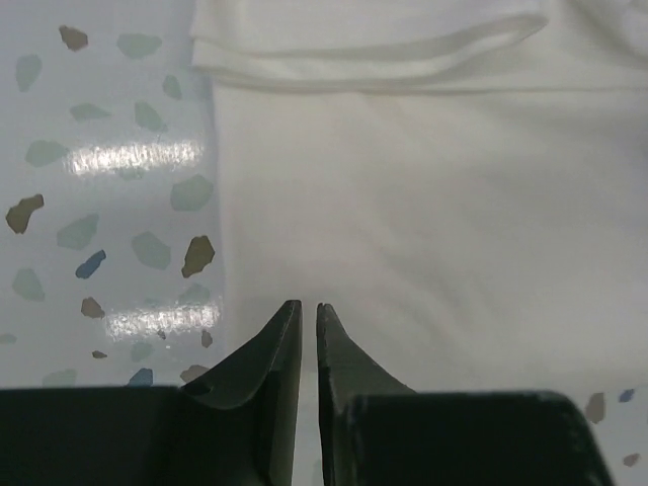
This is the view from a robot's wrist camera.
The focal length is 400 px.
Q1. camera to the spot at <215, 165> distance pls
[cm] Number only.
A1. 17.1

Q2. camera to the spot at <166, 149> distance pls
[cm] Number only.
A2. 16.8

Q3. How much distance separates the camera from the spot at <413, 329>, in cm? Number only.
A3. 17.4

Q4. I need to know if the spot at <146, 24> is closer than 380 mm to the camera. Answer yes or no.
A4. yes

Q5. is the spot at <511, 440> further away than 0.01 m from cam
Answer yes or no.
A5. yes

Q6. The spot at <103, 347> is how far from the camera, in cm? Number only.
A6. 17.8

